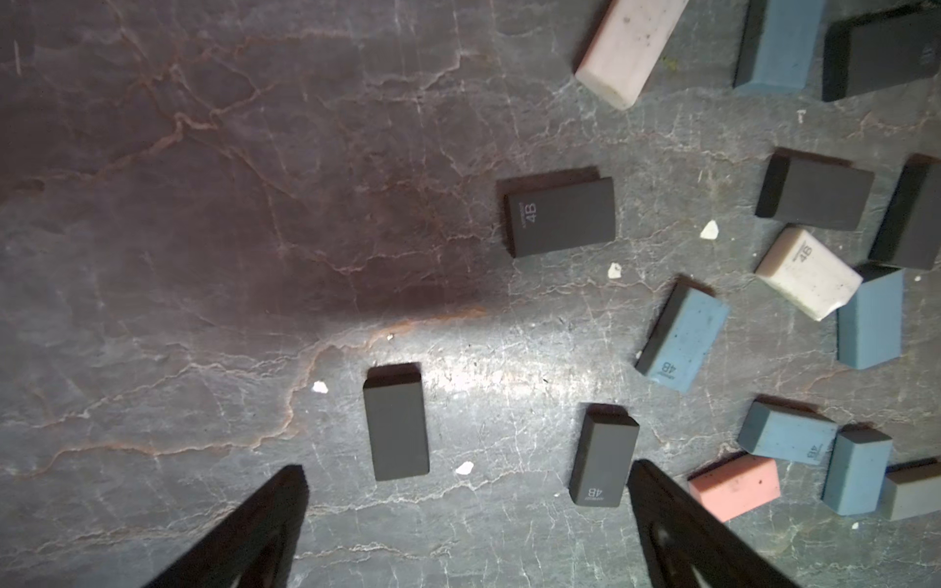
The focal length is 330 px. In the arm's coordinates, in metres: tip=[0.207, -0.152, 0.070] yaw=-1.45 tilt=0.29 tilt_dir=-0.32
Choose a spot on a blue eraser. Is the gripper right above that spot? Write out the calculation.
Blue eraser: pixel (682, 338)
Where the gripper would land: (451, 377)
Gap right in the image ≈ 0.107 m
Gap up in the image ≈ 0.017 m
Image right, in the arm's axes = (cos(yaw), sin(yaw)) = (cos(-1.45), sin(-1.45)) = (0.121, -0.993)
Image up, in the arm's axes = (-sin(yaw), cos(yaw)) = (0.993, 0.121)
Move = gap right * image right + gap up * image up = 0.107 * (0.121, -0.993) + 0.017 * (0.993, 0.121) = (0.030, -0.104) m
Goal = tip + move = (0.207, -0.152) + (0.030, -0.104) = (0.237, -0.256) m
Distance to move = sqrt(0.030^2 + (-0.104)^2) = 0.108 m
Lined up (within 0.02 m)? 0.108 >= 0.02, so no
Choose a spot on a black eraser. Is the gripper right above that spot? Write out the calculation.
Black eraser: pixel (560, 216)
Where the gripper would land: (451, 377)
Gap right in the image ≈ 0.045 m
Gap up in the image ≈ 0.069 m
Image right, in the arm's axes = (cos(yaw), sin(yaw)) = (cos(-1.45), sin(-1.45)) = (0.121, -0.993)
Image up, in the arm's axes = (-sin(yaw), cos(yaw)) = (0.993, 0.121)
Move = gap right * image right + gap up * image up = 0.045 * (0.121, -0.993) + 0.069 * (0.993, 0.121) = (0.074, -0.036) m
Goal = tip + move = (0.207, -0.152) + (0.074, -0.036) = (0.281, -0.188) m
Distance to move = sqrt(0.074^2 + (-0.036)^2) = 0.082 m
Lined up (within 0.02 m)? 0.082 >= 0.02, so no
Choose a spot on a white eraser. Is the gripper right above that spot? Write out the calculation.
White eraser: pixel (809, 272)
Where the gripper would land: (451, 377)
Gap right in the image ≈ 0.167 m
Gap up in the image ≈ 0.045 m
Image right, in the arm's axes = (cos(yaw), sin(yaw)) = (cos(-1.45), sin(-1.45)) = (0.121, -0.993)
Image up, in the arm's axes = (-sin(yaw), cos(yaw)) = (0.993, 0.121)
Move = gap right * image right + gap up * image up = 0.167 * (0.121, -0.993) + 0.045 * (0.993, 0.121) = (0.065, -0.160) m
Goal = tip + move = (0.207, -0.152) + (0.065, -0.160) = (0.272, -0.312) m
Distance to move = sqrt(0.065^2 + (-0.160)^2) = 0.173 m
Lined up (within 0.02 m)? 0.173 >= 0.02, so no
